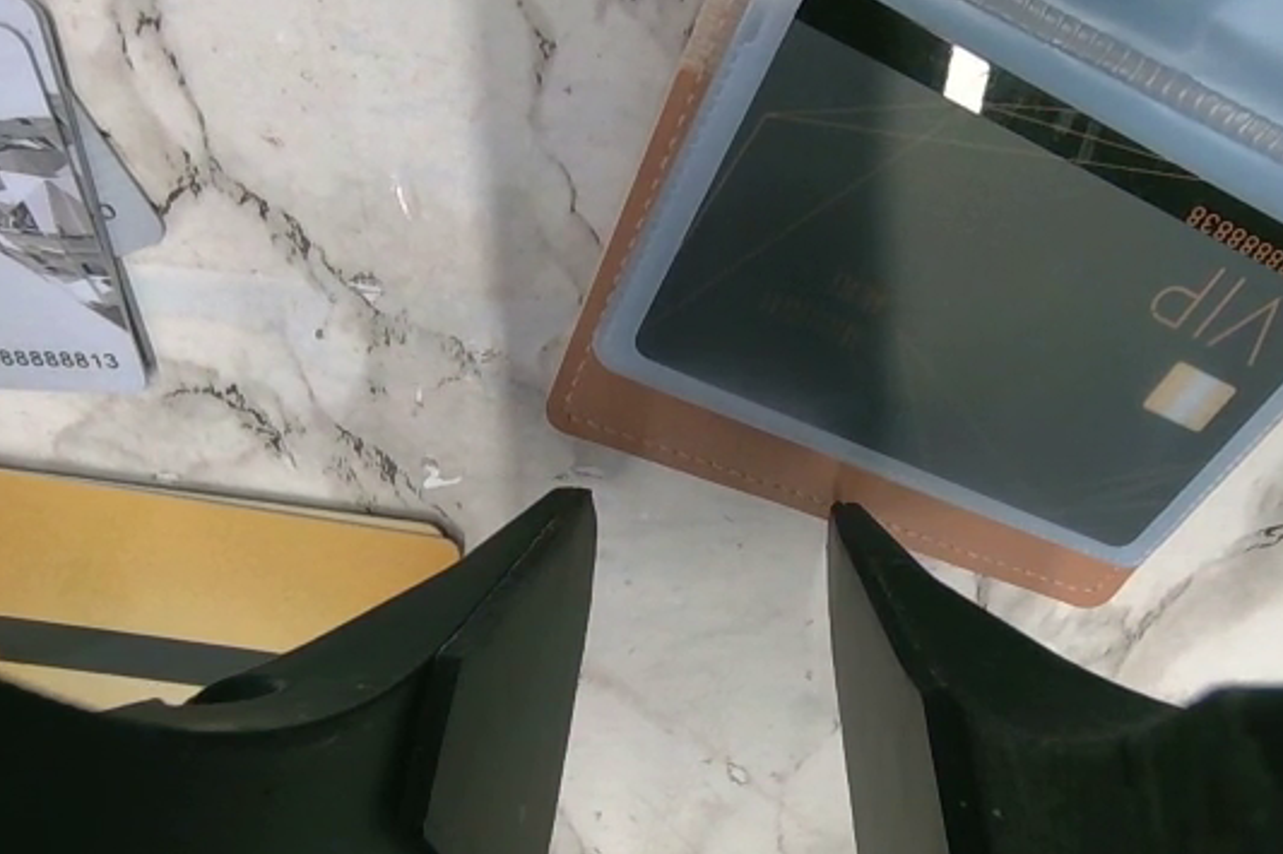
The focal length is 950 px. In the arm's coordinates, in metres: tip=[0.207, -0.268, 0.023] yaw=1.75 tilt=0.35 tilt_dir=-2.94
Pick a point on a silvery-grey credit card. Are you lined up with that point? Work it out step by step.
Silvery-grey credit card: at (49, 309)
Where the gripper would land: (705, 485)
Offset right in the image ≈ -0.095 m
Offset up in the image ≈ 0.036 m
Image right, in the arm's axes = (cos(yaw), sin(yaw)) = (cos(1.75), sin(1.75)) = (-0.178, 0.984)
Image up, in the arm's axes = (-sin(yaw), cos(yaw)) = (-0.984, -0.178)
Move = offset right × image right + offset up × image up = -0.095 × (-0.178, 0.984) + 0.036 × (-0.984, -0.178) = (-0.019, -0.100) m
New position = tip + move = (0.207, -0.268) + (-0.019, -0.100) = (0.188, -0.368) m
Distance to move = √((-0.019)² + (-0.100)²) = 0.102 m
Lined up (within 0.02 m)? 0.102 ≥ 0.02, so no
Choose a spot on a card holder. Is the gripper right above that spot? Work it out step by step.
Card holder: at (1021, 196)
Where the gripper would land: (705, 485)
Offset right in the image ≈ 0.041 m
Offset up in the image ≈ 0.054 m
Image right, in the arm's axes = (cos(yaw), sin(yaw)) = (cos(1.75), sin(1.75)) = (-0.178, 0.984)
Image up, in the arm's axes = (-sin(yaw), cos(yaw)) = (-0.984, -0.178)
Move = offset right × image right + offset up × image up = 0.041 × (-0.178, 0.984) + 0.054 × (-0.984, -0.178) = (-0.060, 0.031) m
New position = tip + move = (0.207, -0.268) + (-0.060, 0.031) = (0.147, -0.237) m
Distance to move = √((-0.060)² + 0.031²) = 0.068 m
Lined up (within 0.02 m)? 0.068 ≥ 0.02, so no
